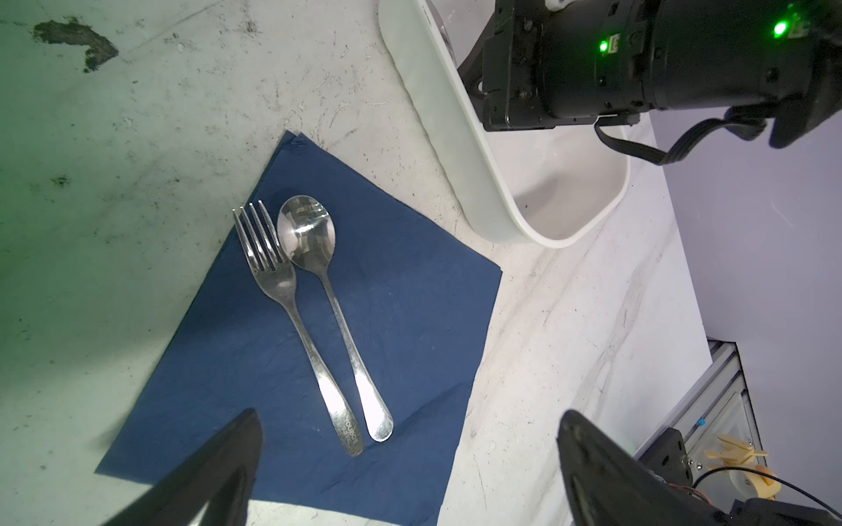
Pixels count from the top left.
If the silver fork located at (x=273, y=271) must end up exactly halfway across the photo, which way does it travel, left or right?
right

To move the silver fork located at (x=273, y=271) to the centre of the picture, should it be slid right or left?
right

To close the horizontal gap between the spoon located at (x=305, y=223) and the gripper by moving only the gripper, should it be shifted right or left?
left

